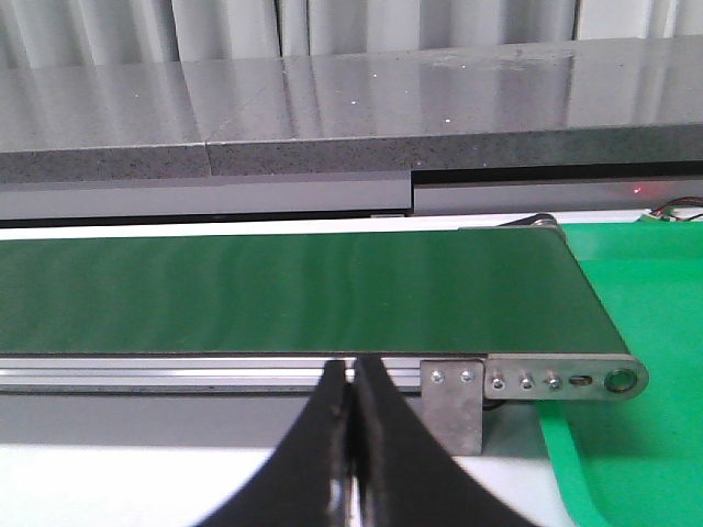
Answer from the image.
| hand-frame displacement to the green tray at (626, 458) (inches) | 6 to the right; 6 down; 6 forward |
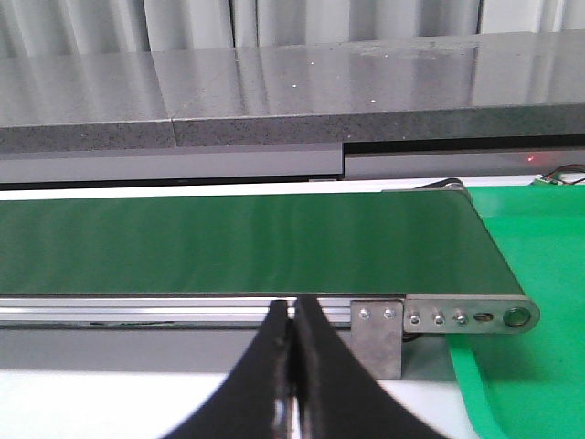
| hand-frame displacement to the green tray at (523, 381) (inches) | 6 to the right; 6 down; 6 forward |
